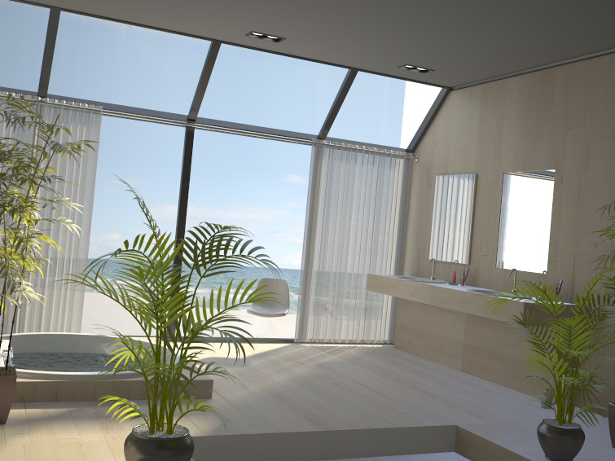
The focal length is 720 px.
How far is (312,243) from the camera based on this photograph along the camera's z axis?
7370mm

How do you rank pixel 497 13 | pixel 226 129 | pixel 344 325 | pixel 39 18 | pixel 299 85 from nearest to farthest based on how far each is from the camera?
pixel 497 13, pixel 226 129, pixel 344 325, pixel 39 18, pixel 299 85

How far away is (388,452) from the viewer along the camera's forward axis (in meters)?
4.44

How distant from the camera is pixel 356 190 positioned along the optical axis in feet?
24.8

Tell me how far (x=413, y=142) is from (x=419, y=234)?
1021 mm

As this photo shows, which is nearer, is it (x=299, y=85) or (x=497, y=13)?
(x=497, y=13)

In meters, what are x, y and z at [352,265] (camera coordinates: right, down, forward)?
(0.47, 0.37, 7.54)

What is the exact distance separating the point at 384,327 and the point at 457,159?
195 cm

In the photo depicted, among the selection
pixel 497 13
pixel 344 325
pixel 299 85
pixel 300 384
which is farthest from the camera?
pixel 299 85

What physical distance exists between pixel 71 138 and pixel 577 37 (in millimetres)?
4277

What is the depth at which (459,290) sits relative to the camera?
607 cm

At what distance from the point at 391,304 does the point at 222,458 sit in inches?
158

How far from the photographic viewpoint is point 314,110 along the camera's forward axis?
1777 centimetres

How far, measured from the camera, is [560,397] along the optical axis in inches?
158

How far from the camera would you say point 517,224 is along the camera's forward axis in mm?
6262

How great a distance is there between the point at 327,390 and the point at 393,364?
1.48 meters

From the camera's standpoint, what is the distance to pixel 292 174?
17.7 m

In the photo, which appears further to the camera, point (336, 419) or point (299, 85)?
point (299, 85)

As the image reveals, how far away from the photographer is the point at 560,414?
4006 millimetres

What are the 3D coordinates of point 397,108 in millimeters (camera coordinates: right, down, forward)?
(2247, -3052, 17948)

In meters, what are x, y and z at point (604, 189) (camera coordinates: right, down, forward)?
(2.25, -0.31, 5.40)

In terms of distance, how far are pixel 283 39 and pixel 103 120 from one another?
1143 centimetres

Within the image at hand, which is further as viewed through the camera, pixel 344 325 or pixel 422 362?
pixel 344 325
